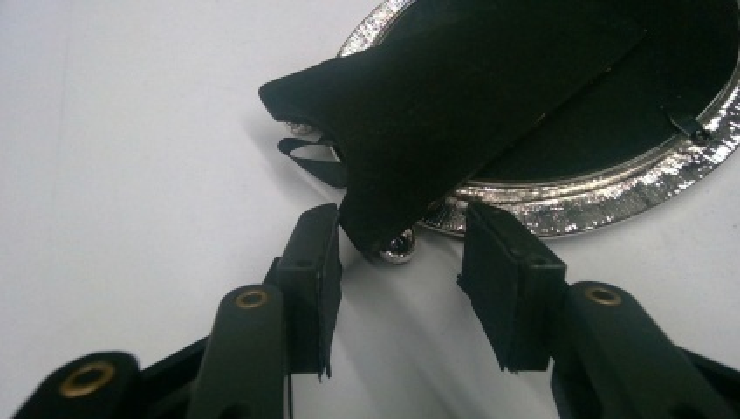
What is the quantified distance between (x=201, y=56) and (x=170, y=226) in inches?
2.96

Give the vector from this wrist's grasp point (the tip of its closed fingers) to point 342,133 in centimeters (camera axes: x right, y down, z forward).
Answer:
(-1.7, -3.2, 0.5)

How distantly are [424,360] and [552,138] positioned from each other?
0.07m

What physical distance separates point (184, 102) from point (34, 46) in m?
0.08

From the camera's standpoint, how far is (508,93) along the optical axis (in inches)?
4.80

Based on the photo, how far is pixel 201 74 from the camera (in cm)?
14.8

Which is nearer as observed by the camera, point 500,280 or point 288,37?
point 500,280

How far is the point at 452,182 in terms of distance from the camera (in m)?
0.10

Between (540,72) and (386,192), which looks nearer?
(386,192)

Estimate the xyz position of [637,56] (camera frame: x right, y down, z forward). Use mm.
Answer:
(95, -54, 132)

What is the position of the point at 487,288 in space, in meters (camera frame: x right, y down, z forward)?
(0.025, 0.017, 0.080)

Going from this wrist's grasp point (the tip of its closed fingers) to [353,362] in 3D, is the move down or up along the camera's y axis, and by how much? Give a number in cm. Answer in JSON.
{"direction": "down", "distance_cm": 3.1}

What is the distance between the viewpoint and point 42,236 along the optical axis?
0.389 ft

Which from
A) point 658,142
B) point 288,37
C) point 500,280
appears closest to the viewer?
point 500,280

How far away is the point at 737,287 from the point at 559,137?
63 mm

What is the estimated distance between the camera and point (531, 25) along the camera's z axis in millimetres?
134

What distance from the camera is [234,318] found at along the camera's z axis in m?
0.06

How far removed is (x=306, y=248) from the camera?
75 millimetres

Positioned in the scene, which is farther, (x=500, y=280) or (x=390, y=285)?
(x=390, y=285)

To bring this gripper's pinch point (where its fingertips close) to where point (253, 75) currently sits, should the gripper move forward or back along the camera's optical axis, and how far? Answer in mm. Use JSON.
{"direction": "forward", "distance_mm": 34}

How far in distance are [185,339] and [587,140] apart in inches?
5.19

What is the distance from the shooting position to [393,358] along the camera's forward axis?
0.10 metres

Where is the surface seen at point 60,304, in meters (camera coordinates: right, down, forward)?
(-0.089, 0.027, 0.108)

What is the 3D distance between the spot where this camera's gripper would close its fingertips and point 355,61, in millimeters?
58

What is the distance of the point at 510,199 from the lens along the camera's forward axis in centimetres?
9.8

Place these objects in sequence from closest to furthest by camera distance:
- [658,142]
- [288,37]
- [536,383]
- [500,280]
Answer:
1. [500,280]
2. [536,383]
3. [658,142]
4. [288,37]
